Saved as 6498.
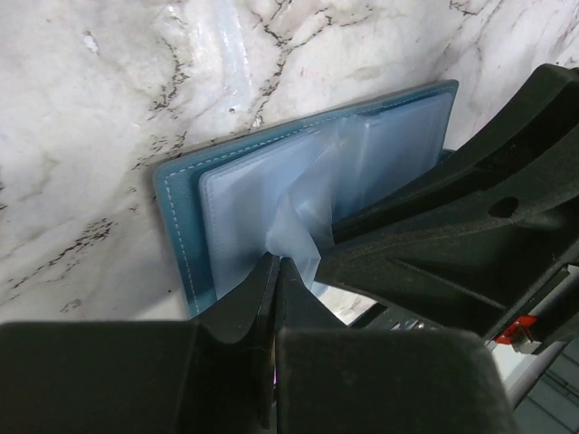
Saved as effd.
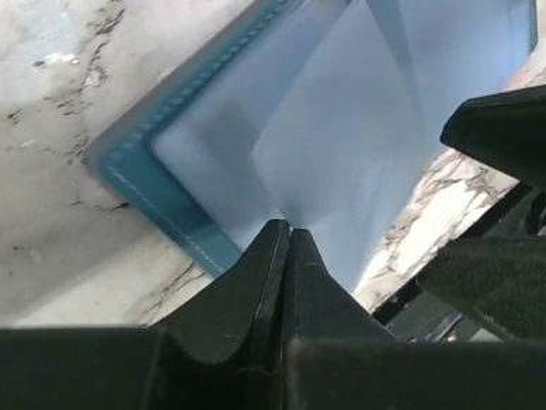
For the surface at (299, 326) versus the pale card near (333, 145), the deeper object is the pale card near (333, 145).
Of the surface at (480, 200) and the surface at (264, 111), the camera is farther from the surface at (480, 200).
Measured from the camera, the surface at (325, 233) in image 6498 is 158 mm away.
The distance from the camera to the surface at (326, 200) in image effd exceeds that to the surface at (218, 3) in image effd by 41 mm.
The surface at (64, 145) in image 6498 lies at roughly 91 mm from the camera.
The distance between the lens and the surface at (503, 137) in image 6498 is 134 mm.
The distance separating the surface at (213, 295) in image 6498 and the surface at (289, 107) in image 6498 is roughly 82 mm.
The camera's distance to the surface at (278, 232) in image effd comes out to 136 mm.
